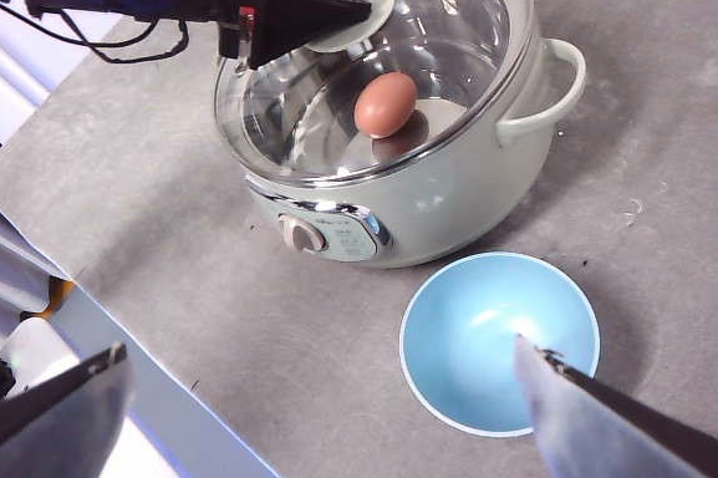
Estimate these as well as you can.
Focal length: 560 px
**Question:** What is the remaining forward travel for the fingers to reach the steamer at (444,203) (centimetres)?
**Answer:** The steamer at (444,203) is 24.3 cm ahead.

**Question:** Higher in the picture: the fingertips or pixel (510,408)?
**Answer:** In the picture, the fingertips appear higher than pixel (510,408).

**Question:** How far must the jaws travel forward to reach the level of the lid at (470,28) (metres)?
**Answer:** Something like 0.358 m.

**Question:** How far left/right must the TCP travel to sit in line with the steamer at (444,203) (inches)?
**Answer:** It's 3.0 in to the right.

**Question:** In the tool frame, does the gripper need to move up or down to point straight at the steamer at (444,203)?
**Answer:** Move the gripper down.

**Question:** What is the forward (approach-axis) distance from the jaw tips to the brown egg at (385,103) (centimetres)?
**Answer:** 33.8 cm or so.

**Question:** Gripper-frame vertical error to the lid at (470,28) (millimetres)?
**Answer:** For the arm to point straight at the lid at (470,28), its up/down shift in the end effector's frame is 76 mm up.

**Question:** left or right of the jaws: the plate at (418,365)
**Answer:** My answer: right.

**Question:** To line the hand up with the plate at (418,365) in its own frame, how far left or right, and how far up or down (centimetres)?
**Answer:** It's 6.1 cm to the right and 13.9 cm down in the gripper's frame.

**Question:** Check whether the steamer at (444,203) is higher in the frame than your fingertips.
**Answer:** Yes.

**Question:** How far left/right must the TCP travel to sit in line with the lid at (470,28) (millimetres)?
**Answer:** It comes to 111 mm to the right.

